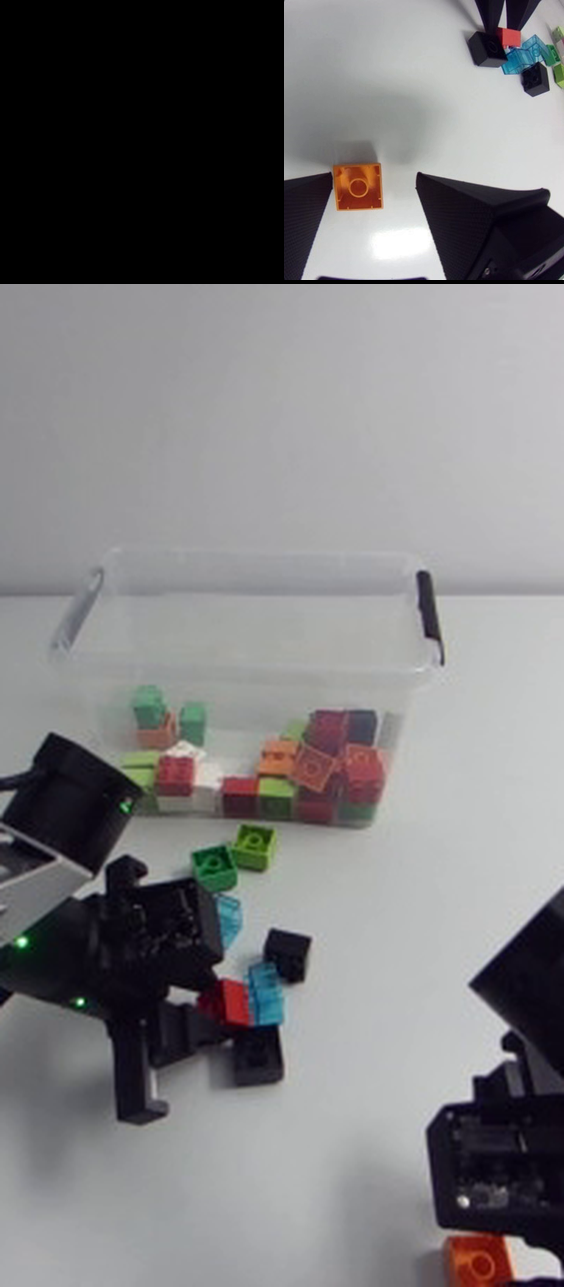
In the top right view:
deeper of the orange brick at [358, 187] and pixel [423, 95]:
pixel [423, 95]
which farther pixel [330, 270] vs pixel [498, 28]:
pixel [498, 28]
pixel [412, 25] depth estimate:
15.1 cm
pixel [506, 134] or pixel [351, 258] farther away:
pixel [506, 134]
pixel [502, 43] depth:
15.8 cm
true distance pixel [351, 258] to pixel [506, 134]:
19.2 cm
